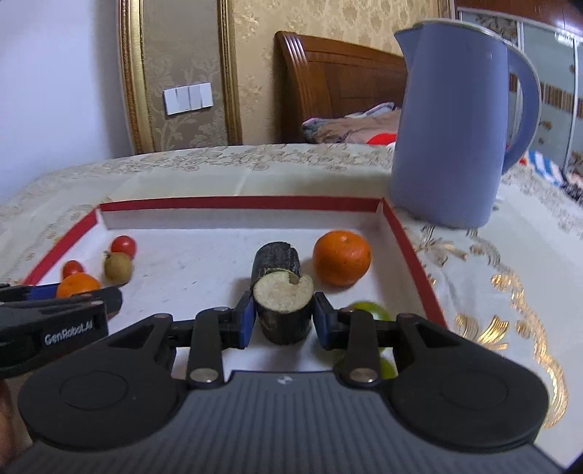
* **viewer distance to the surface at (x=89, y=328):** 4 in
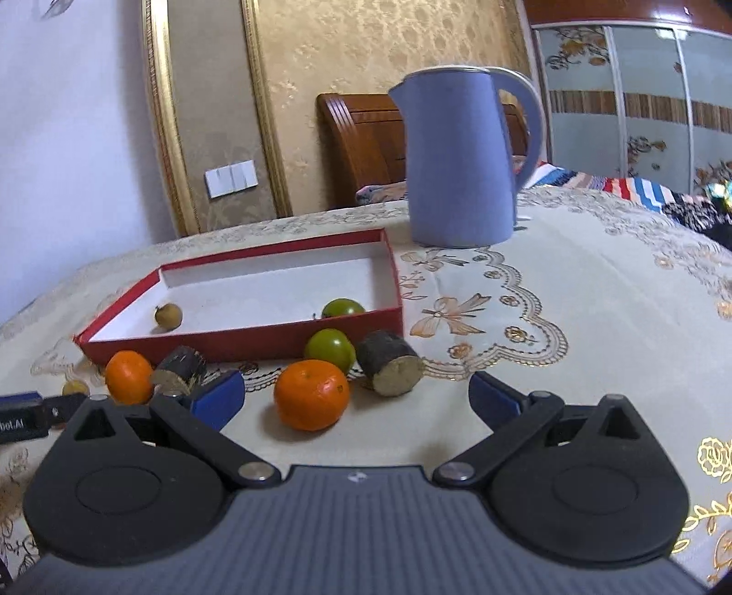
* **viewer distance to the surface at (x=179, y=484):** 2 in
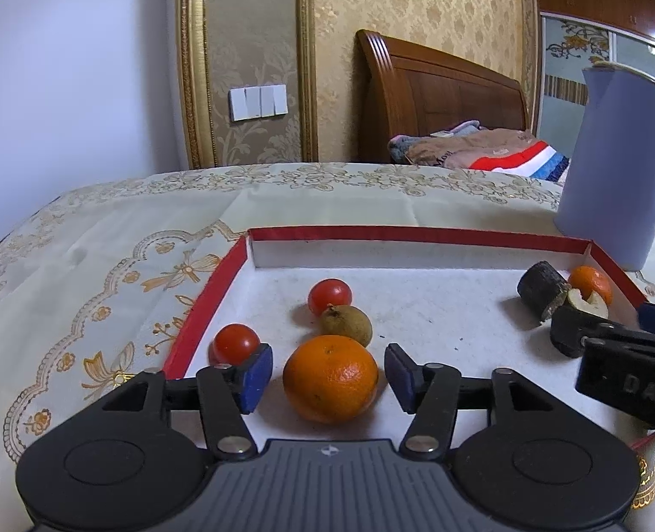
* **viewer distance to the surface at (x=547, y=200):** 16 in
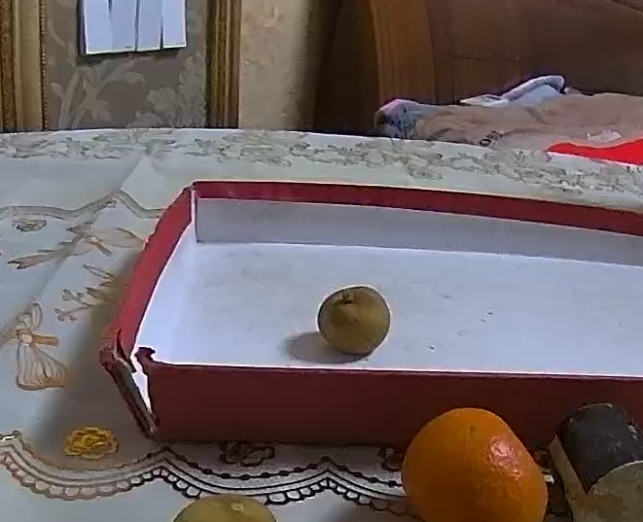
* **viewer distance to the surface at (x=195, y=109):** 45 in
